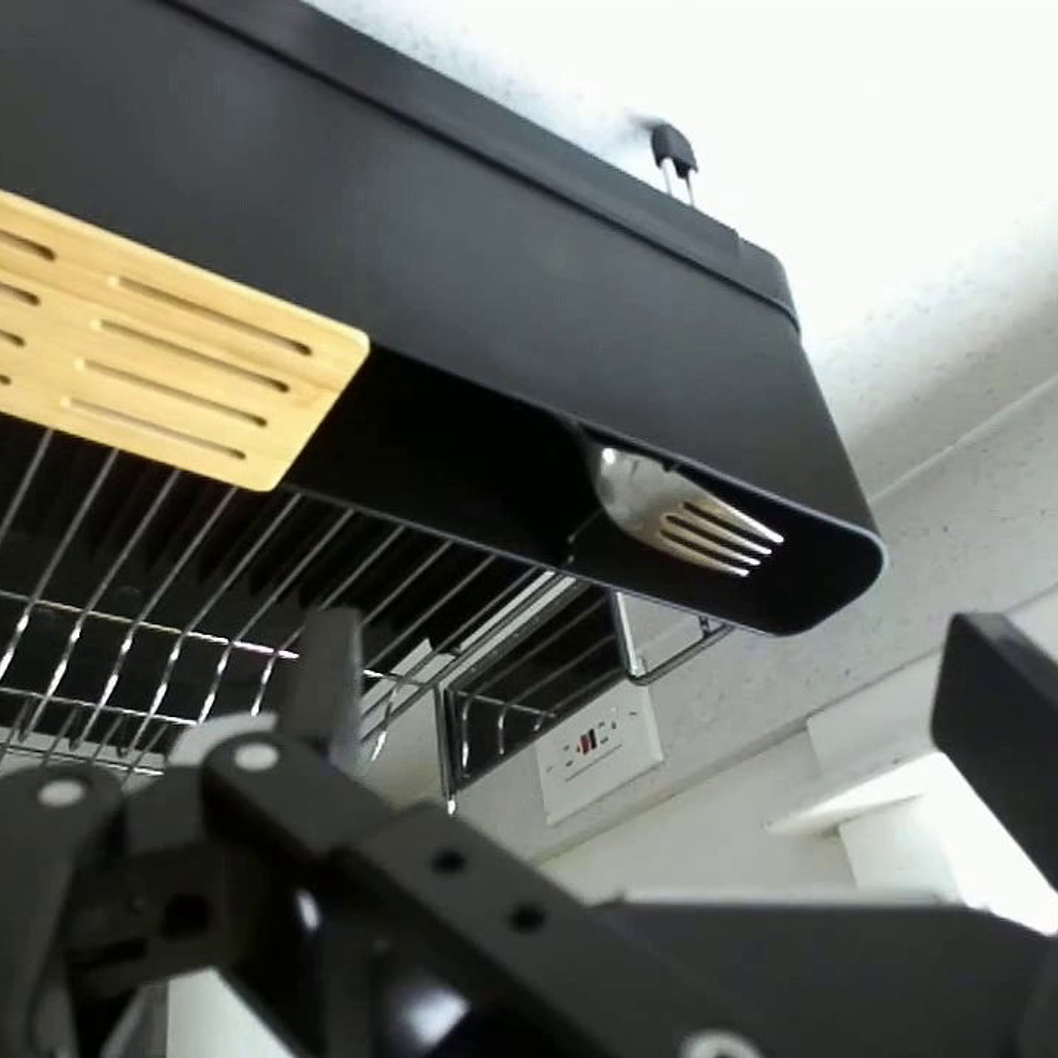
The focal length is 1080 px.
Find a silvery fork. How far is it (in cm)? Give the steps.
Location: (679, 507)
Edge pixels: (658, 551), (697, 485)
Span in the image = sqrt((697 - 658)^2 + (551 - 485)^2) = 77 px
Real span: about 2.4 cm
Depth = focal length * real span / span in the image = 1080 * 2.4 / 77 = 33.7 cm
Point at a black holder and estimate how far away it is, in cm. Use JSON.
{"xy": [409, 235], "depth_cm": 28.3}
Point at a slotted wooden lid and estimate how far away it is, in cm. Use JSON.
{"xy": [91, 329], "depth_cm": 23.7}
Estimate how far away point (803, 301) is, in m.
0.508
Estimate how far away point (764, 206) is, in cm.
46.1
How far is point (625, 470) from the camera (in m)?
0.307
